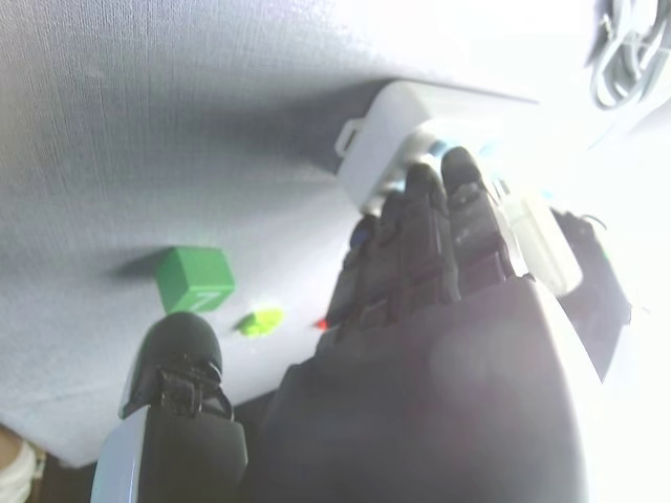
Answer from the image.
<question>Distance of the spot at 109,351 from the lens, in metres? Tell me briefly.</question>
<answer>It's 0.307 m away.</answer>
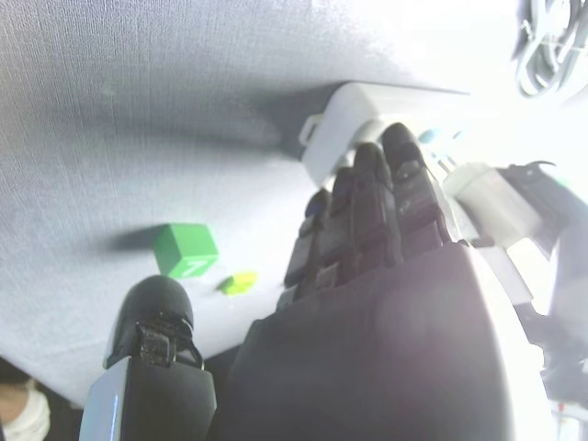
<question>Distance of the spot at 91,299 from the lens, in metres? Tell me briefly.</question>
<answer>It's 0.283 m away.</answer>
